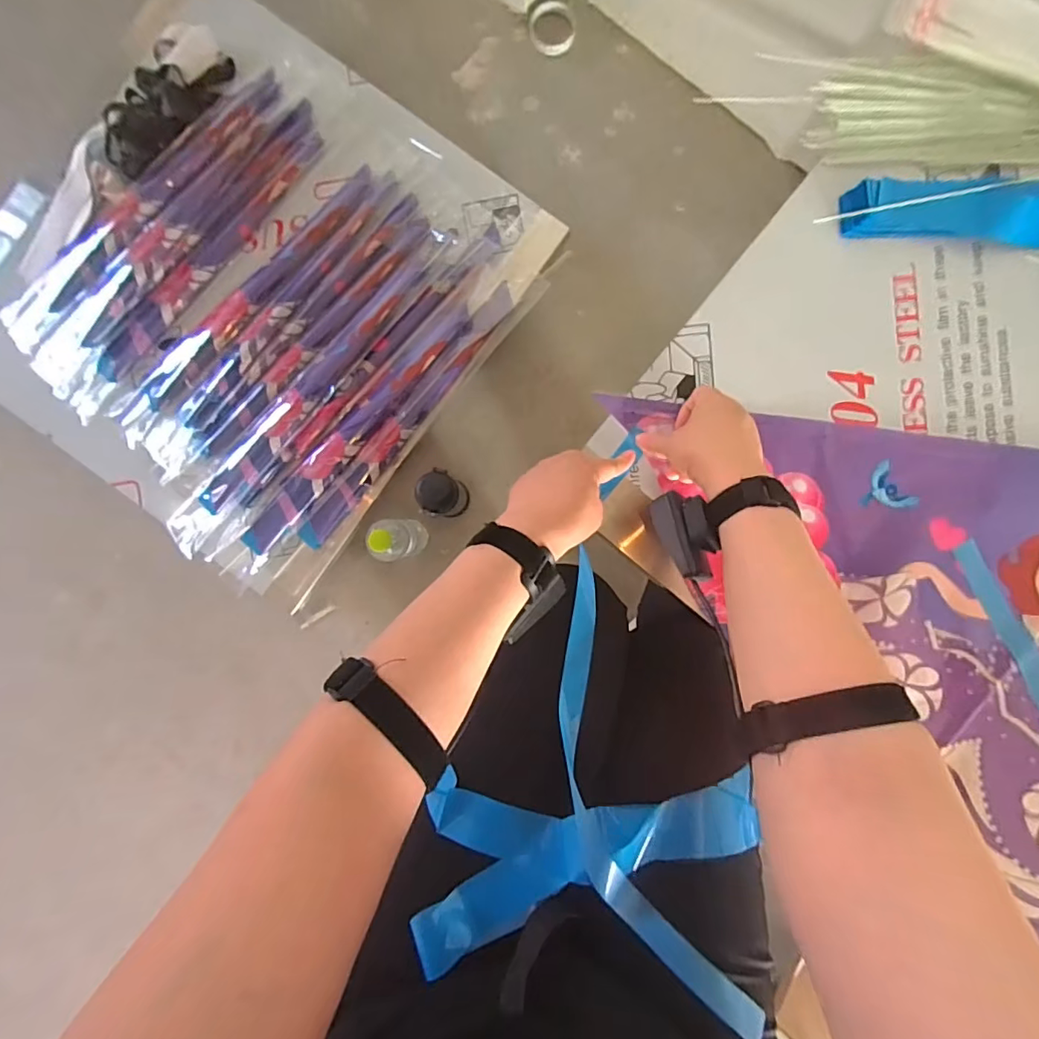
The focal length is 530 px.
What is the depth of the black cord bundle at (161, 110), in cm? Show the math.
Endpoints: (113, 169), (229, 57)
Physical span ≈ 25.9 cm
Span in pixels = √((229 - 113)² + (169 - 57)²) = 161 px
Depth = focal length × physical span / span in pixels = 530 × 25.9 / 161 = 85.3 cm
